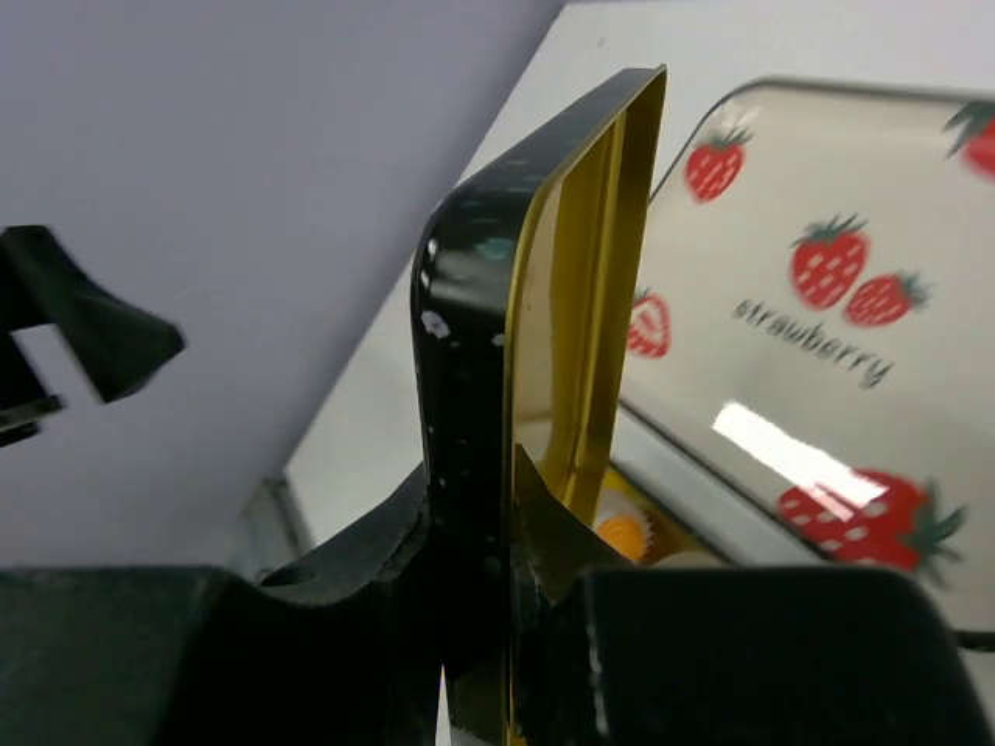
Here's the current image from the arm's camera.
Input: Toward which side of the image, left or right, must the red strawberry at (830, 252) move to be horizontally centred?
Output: left
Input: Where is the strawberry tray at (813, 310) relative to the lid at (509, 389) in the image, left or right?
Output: right
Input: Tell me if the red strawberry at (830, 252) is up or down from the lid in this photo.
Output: up
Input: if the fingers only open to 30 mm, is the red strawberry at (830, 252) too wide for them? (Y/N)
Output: Y
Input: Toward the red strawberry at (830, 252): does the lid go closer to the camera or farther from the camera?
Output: farther
